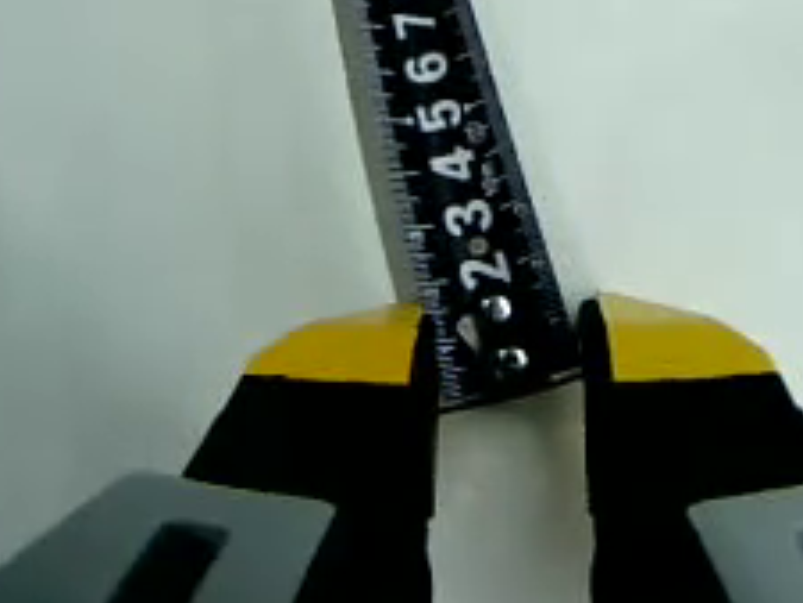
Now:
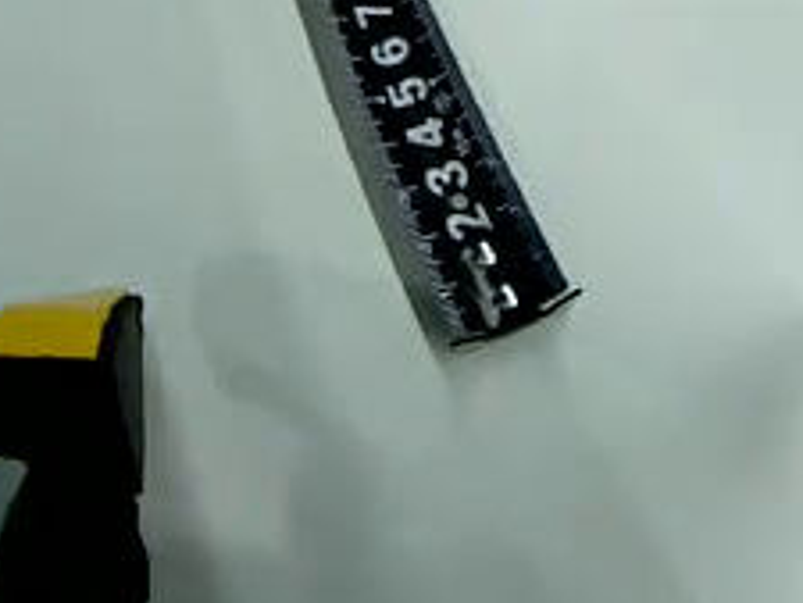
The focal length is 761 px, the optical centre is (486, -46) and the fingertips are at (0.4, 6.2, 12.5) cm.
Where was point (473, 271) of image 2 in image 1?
[482, 327]
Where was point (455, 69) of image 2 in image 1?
[493, 96]
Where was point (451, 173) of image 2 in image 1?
[473, 212]
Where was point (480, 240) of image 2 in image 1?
[494, 293]
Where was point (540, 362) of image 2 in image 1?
[539, 434]
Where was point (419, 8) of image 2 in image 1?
[464, 23]
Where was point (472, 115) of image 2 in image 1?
[505, 151]
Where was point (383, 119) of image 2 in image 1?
[408, 143]
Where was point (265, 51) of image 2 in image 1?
[294, 51]
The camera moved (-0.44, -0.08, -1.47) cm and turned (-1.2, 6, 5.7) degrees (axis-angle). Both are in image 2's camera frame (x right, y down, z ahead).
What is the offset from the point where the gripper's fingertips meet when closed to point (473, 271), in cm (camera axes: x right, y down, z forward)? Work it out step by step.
Same point in image 1: (482, 327)
Lens distortion: too large to triangulate
Estimated depth ≈ 12.9 cm
Right of the camera ≈ -0.2 cm
Down from the camera ≈ 5.7 cm
Offset = (right, down, depth) − fingertips = (-0.2, 5.7, 12.9) − (0.4, 6.2, 12.5) = (-0.6, -0.5, 0.4) cm
Would the fingertips close on that exact spot? yes
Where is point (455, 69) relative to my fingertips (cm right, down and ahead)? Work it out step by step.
Same point in image 1: (493, 96)
Lens distortion: small
Without the rotation = (493, 96) rotated by (1.2, -6, -5.7) degrees = (427, 83)
Disparity in x = 427 − 455 = -28 px
Pixels from centre = 427 − 486 = -59 px
Depth = (focal length × move right − pixels from centre × move ahead) / disparity = (761 × (-0.44) − (-59) × (-1.47)) / (-28) = (-334.84 − 86.73) / (-28) = -421.57 / (-28) = 15.1 cm
Right of the camera = (x − centre x) × depth / focal length = (455 − 486) × 15.1 / 761 = -0.6 cm
Down from the camera = (y − centre y) × depth / focal length = (69 − (-46)) × 15.1 / 761 = 2.3 cm
Offset = (right, down, depth) − fingertips = (-0.6, 2.3, 15.1) − (0.4, 6.2, 12.5) = (-1.0, -3.9, 2.6) cm
Would the fingertips close on that exact spot? no
